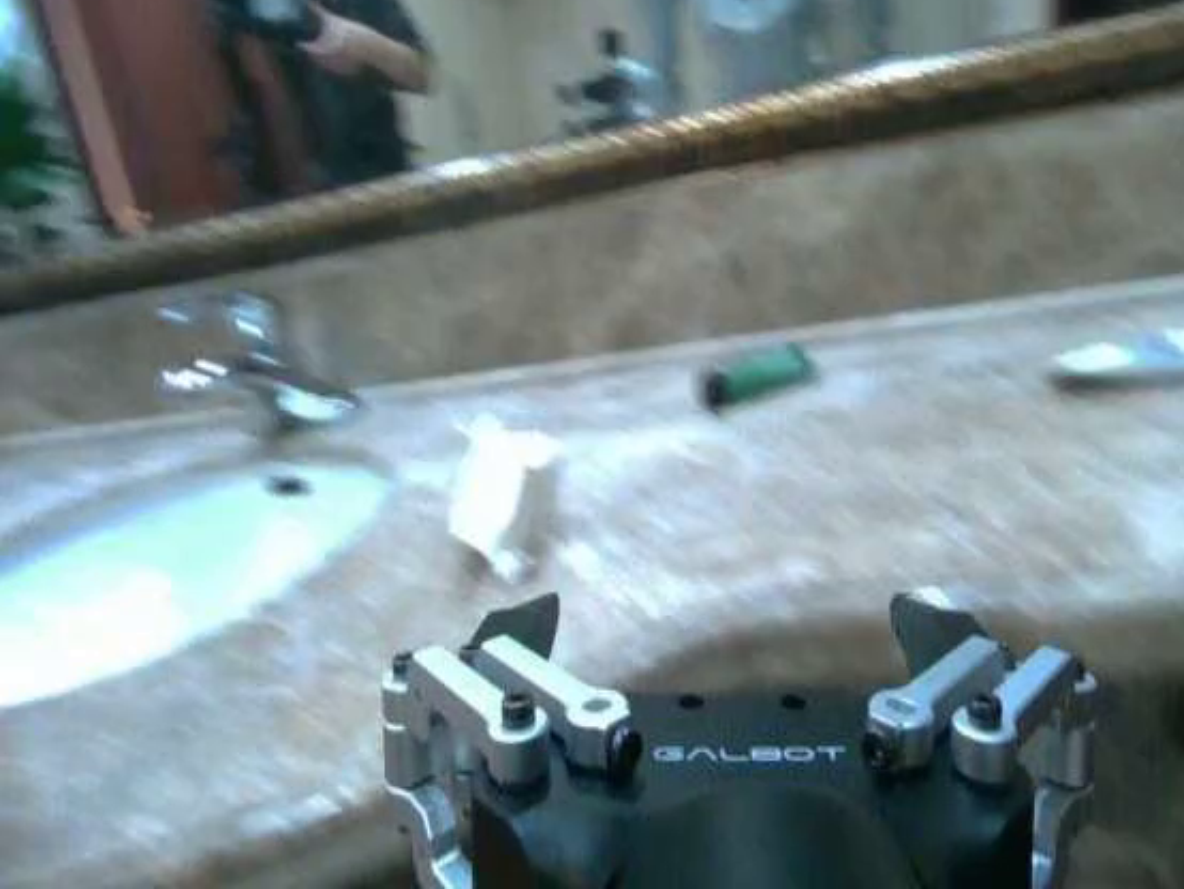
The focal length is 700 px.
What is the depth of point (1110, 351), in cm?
48.0
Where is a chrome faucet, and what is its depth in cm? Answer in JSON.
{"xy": [302, 402], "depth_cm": 74.1}
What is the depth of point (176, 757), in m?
0.345
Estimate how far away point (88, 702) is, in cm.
39.7
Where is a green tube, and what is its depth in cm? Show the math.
Location: (761, 375)
Edge pixels: (701, 394), (808, 358)
Size in the image = sqrt((808 - 701)^2 + (394 - 358)^2) = 113 px
Physical size ≈ 9.8 cm
Distance = focal length * physical size / size in the image = 700 * 9.8 / 113 = 60.7 cm
